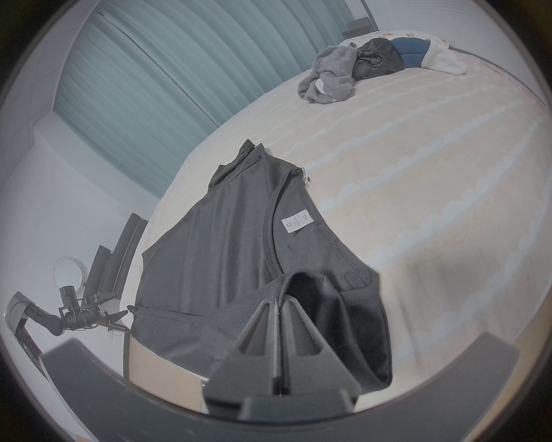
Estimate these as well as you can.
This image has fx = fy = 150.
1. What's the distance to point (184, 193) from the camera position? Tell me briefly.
Roughly 56.0 cm from the viewpoint.
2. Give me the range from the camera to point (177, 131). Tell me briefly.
Depth: 137.6 cm.
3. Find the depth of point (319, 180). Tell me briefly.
19.0 cm from the camera.
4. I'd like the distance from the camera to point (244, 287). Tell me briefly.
It's 16.2 cm away.
